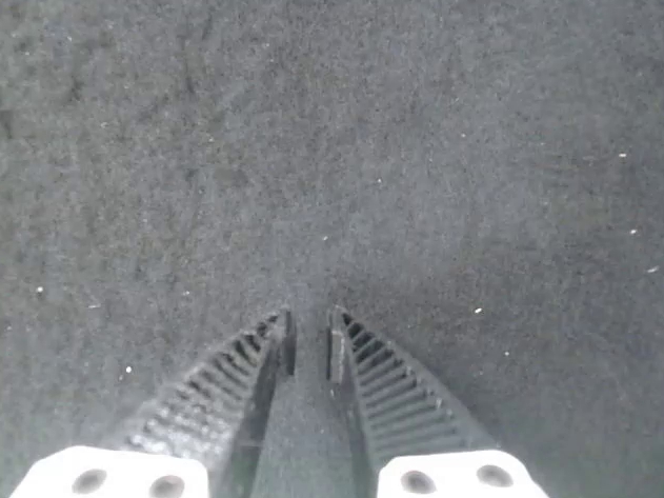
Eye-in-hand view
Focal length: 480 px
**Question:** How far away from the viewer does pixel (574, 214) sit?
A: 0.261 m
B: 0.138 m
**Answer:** B

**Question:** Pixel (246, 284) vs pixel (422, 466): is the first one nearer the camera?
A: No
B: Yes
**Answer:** A

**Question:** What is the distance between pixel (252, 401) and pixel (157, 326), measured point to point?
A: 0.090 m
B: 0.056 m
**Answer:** B

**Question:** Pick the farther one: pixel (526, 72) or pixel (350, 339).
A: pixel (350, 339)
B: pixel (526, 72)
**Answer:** B

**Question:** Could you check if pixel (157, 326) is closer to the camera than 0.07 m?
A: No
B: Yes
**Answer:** A

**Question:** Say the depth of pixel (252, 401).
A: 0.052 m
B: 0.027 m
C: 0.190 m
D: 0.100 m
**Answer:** D

